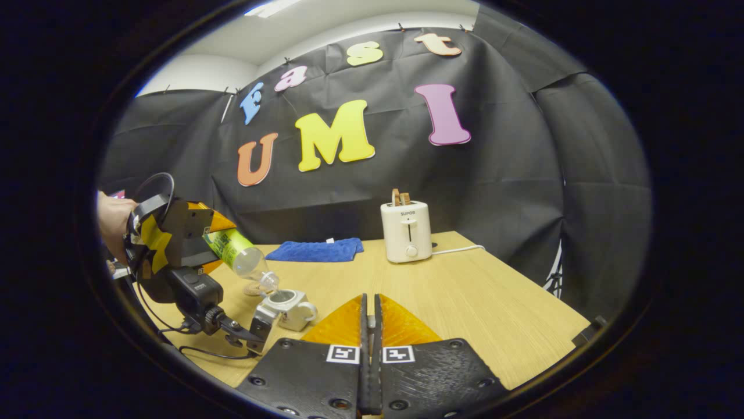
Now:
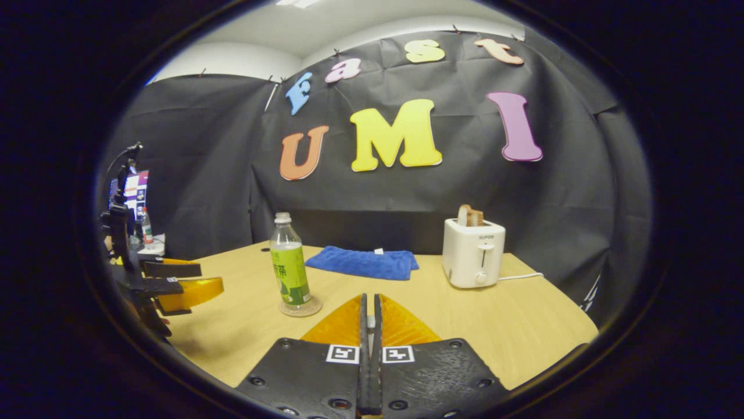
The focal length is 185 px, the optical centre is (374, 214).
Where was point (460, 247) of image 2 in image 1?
[387, 225]
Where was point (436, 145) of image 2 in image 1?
[369, 140]
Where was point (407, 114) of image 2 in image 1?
[343, 115]
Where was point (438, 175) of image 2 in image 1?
[373, 166]
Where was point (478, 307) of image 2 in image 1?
[411, 276]
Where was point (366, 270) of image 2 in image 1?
[315, 256]
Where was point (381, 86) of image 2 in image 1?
[322, 91]
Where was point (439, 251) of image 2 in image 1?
[382, 235]
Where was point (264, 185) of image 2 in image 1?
[225, 193]
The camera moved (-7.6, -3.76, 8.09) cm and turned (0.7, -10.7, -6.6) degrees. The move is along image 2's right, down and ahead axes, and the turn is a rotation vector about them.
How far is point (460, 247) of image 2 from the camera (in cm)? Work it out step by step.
In image 1: (387, 225)
Lens distortion: too large to triangulate
Depth by eye ≈ 37.8 cm
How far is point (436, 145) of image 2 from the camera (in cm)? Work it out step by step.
In image 1: (369, 140)
Lens distortion: too large to triangulate
Depth by eye ≈ 58.0 cm
